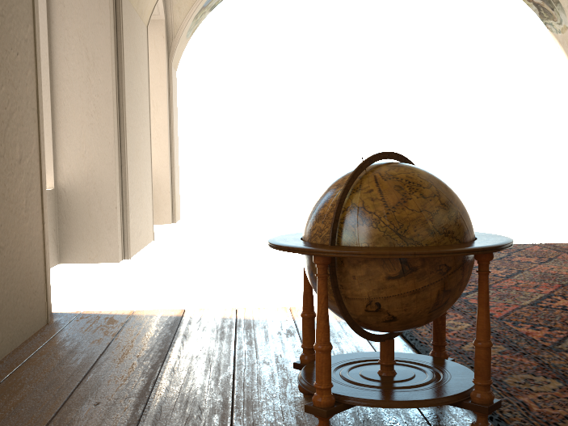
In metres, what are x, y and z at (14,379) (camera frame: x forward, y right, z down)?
(4.66, -1.79, 1.11)

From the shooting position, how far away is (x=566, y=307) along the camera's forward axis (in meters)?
6.79

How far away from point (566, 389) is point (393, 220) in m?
1.77

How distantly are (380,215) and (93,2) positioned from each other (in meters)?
8.37

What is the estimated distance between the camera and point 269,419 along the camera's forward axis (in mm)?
3885

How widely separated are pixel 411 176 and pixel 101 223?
7.87 meters

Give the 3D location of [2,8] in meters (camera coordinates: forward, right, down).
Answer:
(5.45, -2.15, -1.57)

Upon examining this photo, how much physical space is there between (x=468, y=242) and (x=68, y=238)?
8.23 meters

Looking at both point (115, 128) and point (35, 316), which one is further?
point (115, 128)

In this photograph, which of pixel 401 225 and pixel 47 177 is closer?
pixel 401 225

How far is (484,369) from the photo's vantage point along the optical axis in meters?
3.50

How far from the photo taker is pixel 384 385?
368 centimetres

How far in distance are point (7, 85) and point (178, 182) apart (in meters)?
14.8

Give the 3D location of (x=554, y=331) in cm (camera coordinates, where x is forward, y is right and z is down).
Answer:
(580, 216, 95)

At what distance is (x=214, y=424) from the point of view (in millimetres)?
3796

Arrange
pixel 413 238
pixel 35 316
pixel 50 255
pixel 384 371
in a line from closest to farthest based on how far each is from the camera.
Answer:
pixel 413 238 < pixel 384 371 < pixel 35 316 < pixel 50 255

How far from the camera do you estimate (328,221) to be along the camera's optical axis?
3593mm

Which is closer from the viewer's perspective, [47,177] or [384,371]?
[384,371]

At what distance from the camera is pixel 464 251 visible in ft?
10.8

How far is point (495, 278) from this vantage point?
8.60m

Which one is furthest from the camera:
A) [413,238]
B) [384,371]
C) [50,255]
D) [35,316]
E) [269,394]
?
[50,255]

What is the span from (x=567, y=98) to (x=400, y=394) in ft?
63.0

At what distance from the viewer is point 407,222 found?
3438 mm
